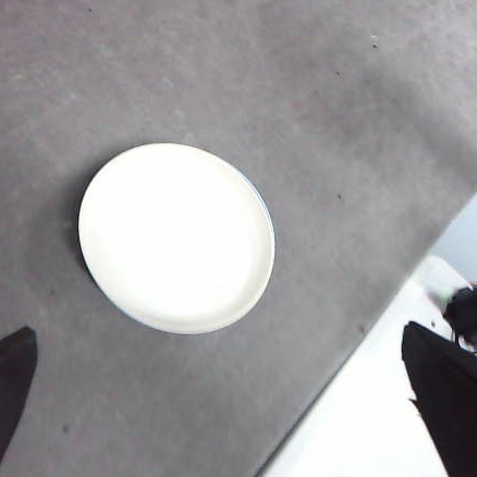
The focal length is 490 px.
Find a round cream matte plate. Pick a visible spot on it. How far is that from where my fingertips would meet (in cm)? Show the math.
Where the fingertips would meet: at (225, 338), depth ≈ 12.3 cm
Round cream matte plate: at (175, 230), depth ≈ 51.6 cm
Forward = object depth - fingertip depth = 51.6 - 12.3 = 39.3 cm
Right of the fingertips ≈ -4.9 cm
Down from the fingertips ≈ -1.8 cm
Straight-line distance = √(forward² + right² + down²) = √(39.3² + (-4.9)² + (-1.8)²) = 39.6 cm
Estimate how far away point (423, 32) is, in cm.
76.4
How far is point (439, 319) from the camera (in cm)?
58.4
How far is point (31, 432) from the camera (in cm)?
42.2
